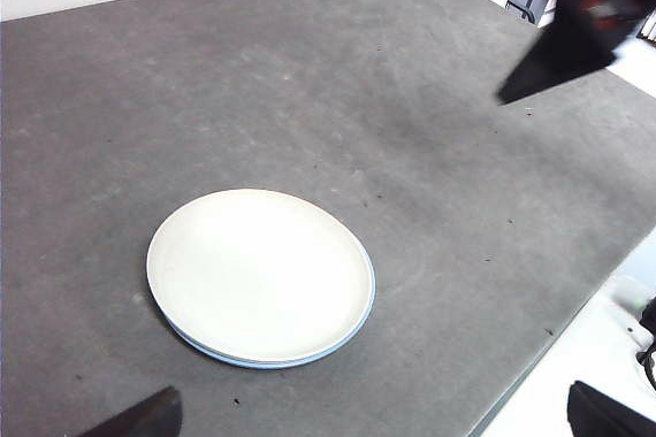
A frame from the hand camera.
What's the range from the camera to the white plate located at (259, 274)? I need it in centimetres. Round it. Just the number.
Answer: 51
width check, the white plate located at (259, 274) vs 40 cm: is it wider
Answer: no
